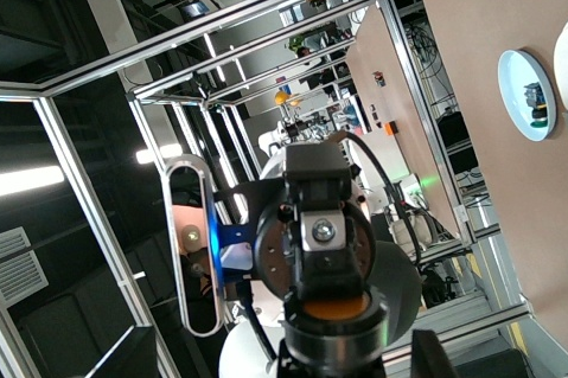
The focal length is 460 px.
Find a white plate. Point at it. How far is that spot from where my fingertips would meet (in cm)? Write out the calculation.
Where the fingertips would meet: at (287, 341), depth ~ 16.4 cm
White plate: at (521, 69), depth ~ 84.0 cm
Forward = object depth - fingertip depth = 84.0 - 16.4 = 67.6 cm
Right of the fingertips ~ 38.6 cm
Down from the fingertips ~ -25.4 cm
Total distance = sqrt(forward**2 + right**2 + down**2) = sqrt(67.6**2 + 38.6**2 + (-25.4)**2) = 81.9 cm
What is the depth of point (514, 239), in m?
1.314
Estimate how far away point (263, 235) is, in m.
0.299
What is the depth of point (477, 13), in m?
0.986
